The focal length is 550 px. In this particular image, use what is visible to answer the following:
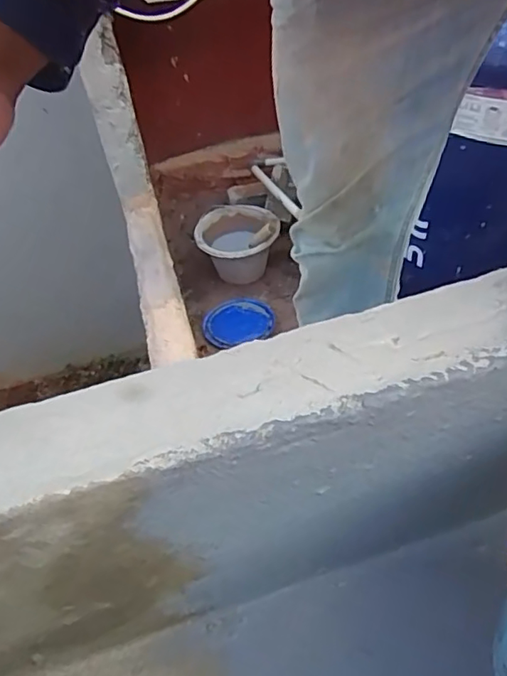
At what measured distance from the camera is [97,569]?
384mm

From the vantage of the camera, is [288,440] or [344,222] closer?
[288,440]

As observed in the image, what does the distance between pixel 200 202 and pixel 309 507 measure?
5.657 feet

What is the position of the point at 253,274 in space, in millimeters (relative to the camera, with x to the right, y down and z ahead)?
(0, -196, 1686)

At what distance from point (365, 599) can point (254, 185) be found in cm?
158.9

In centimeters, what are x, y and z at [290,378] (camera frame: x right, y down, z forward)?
(2.5, 2.7, 37.5)

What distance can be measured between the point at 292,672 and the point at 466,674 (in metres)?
0.14

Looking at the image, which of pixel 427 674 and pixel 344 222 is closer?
pixel 427 674

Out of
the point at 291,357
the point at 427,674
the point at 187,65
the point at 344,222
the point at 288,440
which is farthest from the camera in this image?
the point at 187,65

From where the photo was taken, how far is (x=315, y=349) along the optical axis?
39.1 centimetres

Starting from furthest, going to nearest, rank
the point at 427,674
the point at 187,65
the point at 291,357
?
the point at 187,65 → the point at 427,674 → the point at 291,357

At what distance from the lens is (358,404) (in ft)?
1.16

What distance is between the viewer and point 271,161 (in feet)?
6.14

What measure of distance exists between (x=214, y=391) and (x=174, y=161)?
1680 mm

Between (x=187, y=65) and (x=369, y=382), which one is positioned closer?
(x=369, y=382)

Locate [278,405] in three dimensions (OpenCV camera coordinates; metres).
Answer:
(0.016, 0.043, 0.357)

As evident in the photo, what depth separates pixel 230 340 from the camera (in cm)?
152.2

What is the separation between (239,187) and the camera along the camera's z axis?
1901 millimetres

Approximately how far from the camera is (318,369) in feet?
1.24

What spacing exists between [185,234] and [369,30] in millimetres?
1476

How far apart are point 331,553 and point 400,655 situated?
9.6 centimetres

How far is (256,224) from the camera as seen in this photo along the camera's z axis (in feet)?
5.47

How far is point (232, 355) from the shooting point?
15.51 inches
